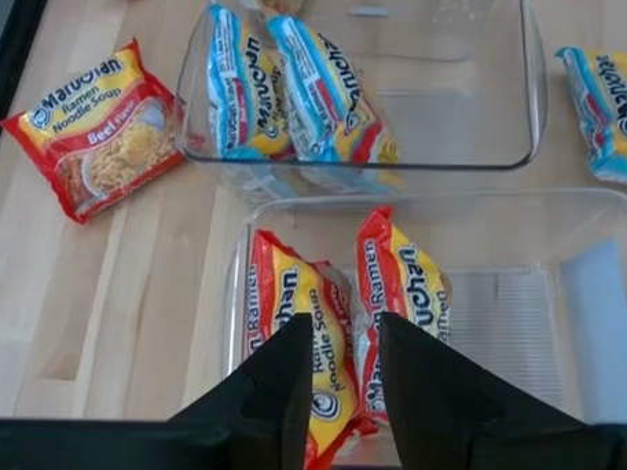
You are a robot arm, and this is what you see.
Is the gripper's aim off the yellow Maruchan packet at (290,289) by no more than 3.6 centimeters? Reply YES or NO. NO
How much distance separates the camera from the yellow Maruchan packet at (290,289)? From the viewpoint of this photo, the yellow Maruchan packet at (290,289) is 27.2 centimeters away.
